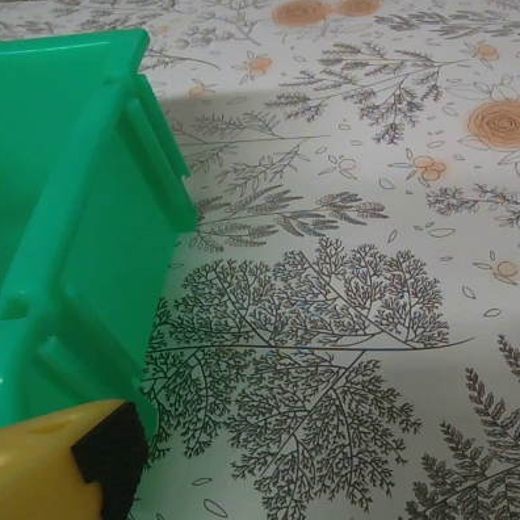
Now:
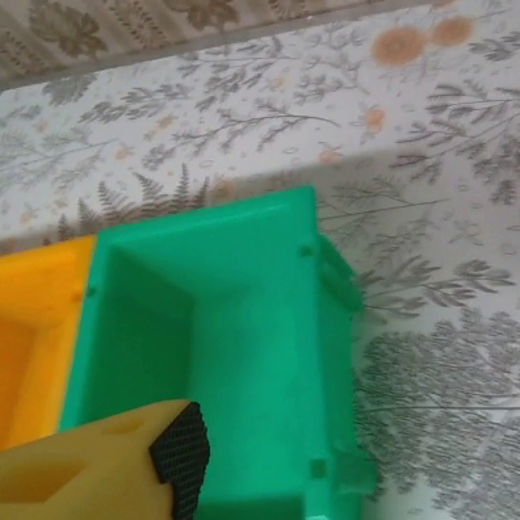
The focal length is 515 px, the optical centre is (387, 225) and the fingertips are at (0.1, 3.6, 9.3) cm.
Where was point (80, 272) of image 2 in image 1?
out of view
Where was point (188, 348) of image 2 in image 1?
out of view
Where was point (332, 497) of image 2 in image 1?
[25, 349]
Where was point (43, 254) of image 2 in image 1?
out of view
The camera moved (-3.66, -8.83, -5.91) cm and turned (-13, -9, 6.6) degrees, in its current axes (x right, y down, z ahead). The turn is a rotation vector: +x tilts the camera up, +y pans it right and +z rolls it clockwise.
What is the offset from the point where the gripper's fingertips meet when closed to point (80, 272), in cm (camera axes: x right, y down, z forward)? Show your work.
Same point in image 1: out of view, so can't triangulate
Estimated depth ≈ 26.2 cm
Right of the camera ≈ -15.8 cm
Down from the camera ≈ 2.4 cm
Offset = (right, down, depth) - fingertips = (-15.8, 2.4, 26.2) - (0.1, 3.6, 9.3) = (-15.9, -1.2, 16.9) cm
Between the fingers? no
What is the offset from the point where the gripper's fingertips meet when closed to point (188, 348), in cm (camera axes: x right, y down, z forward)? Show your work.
Same point in image 1: out of view, so can't triangulate
Estimated depth ≈ 30.3 cm
Right of the camera = (x - centre x) × depth / focal length = (188 - 387) × 30.3 / 515 = -11.7 cm
Down from the camera = (y - centre y) × depth / focal length = (348 - 225) × 30.3 / 515 = 7.2 cm
Offset = (right, down, depth) - fingertips = (-11.7, 7.2, 30.3) - (0.1, 3.6, 9.3) = (-11.8, 3.6, 21.0) cm
Between the fingers? no
